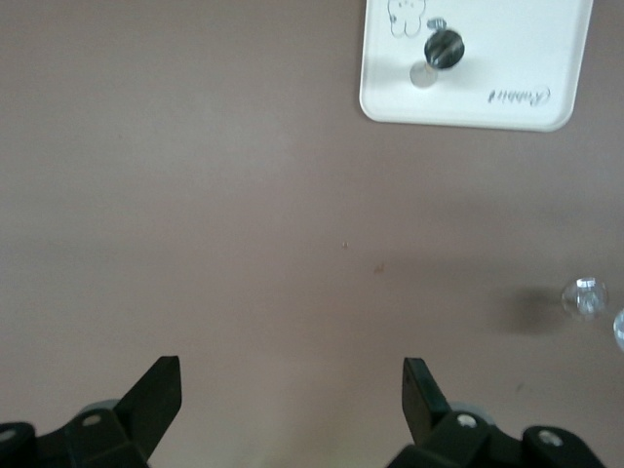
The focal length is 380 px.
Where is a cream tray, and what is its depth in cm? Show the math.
Position in the image: (487, 108)
Opposite edges: (361, 53), (580, 67)
Apparent span = √((580 - 361)² + (67 - 53)²) = 219 px
Actual span ≈ 31.2 cm
Depth = focal length · actual span / apparent span = 380 · 31.2 / 219 = 54.1 cm
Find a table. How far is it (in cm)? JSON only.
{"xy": [293, 374], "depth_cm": 66.0}
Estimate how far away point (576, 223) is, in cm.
57.7
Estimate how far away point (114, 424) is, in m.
0.104
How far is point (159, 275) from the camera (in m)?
0.647
